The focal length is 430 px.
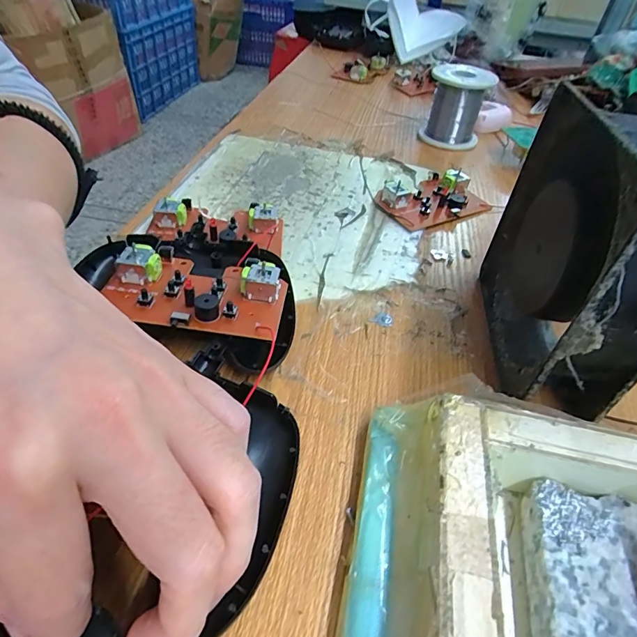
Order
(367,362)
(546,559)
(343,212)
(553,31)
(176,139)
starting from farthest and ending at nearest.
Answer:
(176,139) → (553,31) → (343,212) → (367,362) → (546,559)

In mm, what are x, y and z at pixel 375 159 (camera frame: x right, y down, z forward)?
(54, -150, 402)

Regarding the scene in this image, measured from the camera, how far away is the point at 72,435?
0.09m

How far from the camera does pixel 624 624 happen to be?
0.424ft

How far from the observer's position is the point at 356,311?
10.06 inches

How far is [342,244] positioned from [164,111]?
2.49 m

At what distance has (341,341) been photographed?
0.24 metres

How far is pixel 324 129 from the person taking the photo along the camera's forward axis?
448 millimetres

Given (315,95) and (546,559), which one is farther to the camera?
(315,95)

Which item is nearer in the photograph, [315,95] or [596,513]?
[596,513]

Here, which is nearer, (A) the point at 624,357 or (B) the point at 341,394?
(A) the point at 624,357

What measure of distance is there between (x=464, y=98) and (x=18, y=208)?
41.4 centimetres

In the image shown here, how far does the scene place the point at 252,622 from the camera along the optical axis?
14.4cm

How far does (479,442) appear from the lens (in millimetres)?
153

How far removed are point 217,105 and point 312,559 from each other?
260.7cm

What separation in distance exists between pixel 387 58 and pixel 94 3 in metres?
1.78

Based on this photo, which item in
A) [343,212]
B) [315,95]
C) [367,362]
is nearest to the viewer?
[367,362]

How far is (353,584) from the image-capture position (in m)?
0.14

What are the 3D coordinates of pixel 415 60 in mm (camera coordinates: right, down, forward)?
(147, -394, 650)

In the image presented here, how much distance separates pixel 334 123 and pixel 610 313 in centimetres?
38.2

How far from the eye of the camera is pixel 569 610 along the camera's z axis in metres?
0.13

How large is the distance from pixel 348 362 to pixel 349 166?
0.23 metres

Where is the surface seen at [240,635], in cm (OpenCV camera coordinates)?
(-2.6, 10.5, 14.1)
